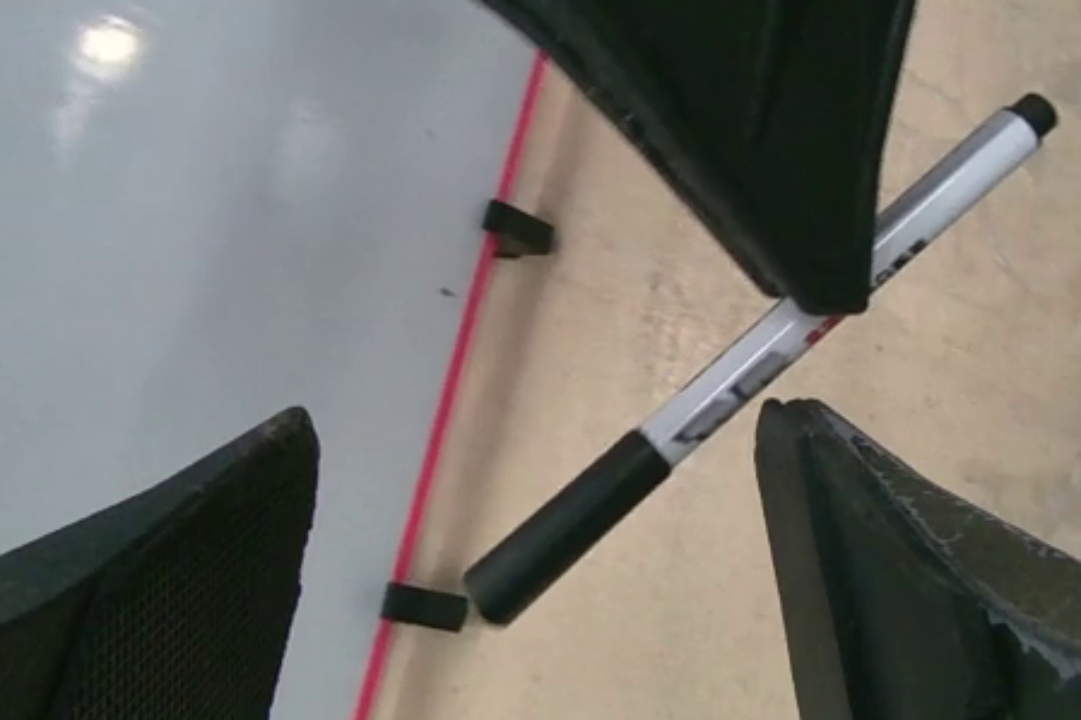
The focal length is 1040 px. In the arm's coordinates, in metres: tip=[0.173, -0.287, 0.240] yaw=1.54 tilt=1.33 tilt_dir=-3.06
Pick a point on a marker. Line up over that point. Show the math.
Marker: at (730, 374)
Spot straight below the gripper: (653, 480)
Gap right in the picture ≈ 0.013 m
Gap up in the picture ≈ 0.018 m
Picture right, in the arm's axes = (cos(yaw), sin(yaw)) = (cos(1.54), sin(1.54)) = (0.031, 1.000)
Picture up, in the arm's axes = (-sin(yaw), cos(yaw)) = (-1.000, 0.031)
Move = gap right · picture right + gap up · picture up = 0.013 · (0.031, 1.000) + 0.018 · (-1.000, 0.031) = (-0.018, 0.014) m
New position = tip + move = (0.173, -0.287) + (-0.018, 0.014) = (0.155, -0.273) m
Distance to move = √((-0.018)² + 0.014²) = 0.023 m
Already lined up (within 0.02 m)? 0.023 ≥ 0.02, so no
